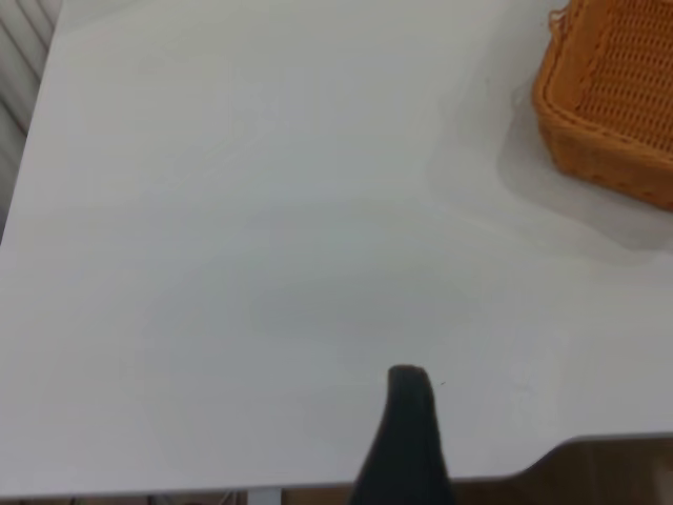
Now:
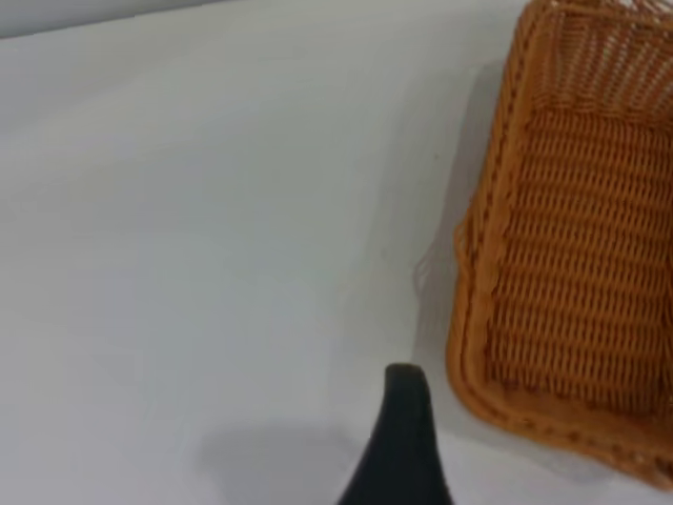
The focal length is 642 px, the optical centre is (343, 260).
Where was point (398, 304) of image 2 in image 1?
[496, 113]
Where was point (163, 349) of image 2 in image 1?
[308, 117]
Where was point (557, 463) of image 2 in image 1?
[615, 235]
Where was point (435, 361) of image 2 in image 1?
[521, 154]
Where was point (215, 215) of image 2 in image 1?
[361, 39]
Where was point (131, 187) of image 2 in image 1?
[303, 16]
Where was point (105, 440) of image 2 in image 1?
[256, 165]
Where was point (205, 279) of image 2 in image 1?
[347, 78]
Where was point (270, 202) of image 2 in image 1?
[405, 36]
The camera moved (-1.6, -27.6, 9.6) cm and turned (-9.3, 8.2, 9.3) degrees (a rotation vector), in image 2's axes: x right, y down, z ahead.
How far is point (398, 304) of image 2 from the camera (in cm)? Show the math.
Same point in image 1: (496, 113)
Lens distortion: small
With the camera's turn undone = (496, 113) rotated by (9.3, -8.2, -9.3) degrees = (372, -14)
Parallax in y = -14 - 304 = -318 px
Pixels from centre = -14 - 260 = -274 px
Depth = (focal length * move down - pixels from centre * move ahead) / parallax = (642 * (-27.6) - (-274) * 9.6) / (-318) = (-17719.2 - (-2630.4)) / (-318) = -15088.8 / (-318) = 47.4 cm
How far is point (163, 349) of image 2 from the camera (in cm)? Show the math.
Same point in image 1: (308, 117)
Lens distortion: small
With the camera's turn undone = (308, 117) rotated by (9.3, -8.2, -9.3) degrees = (177, 14)
Parallax in y = 14 - 349 = -335 px
Pixels from centre = 14 - 260 = -246 px
Depth = (focal length * move down - pixels from centre * move ahead) / parallax = (642 * (-27.6) - (-246) * 9.6) / (-335) = (-17719.2 - (-2361.6)) / (-335) = -15357.6 / (-335) = 45.8 cm
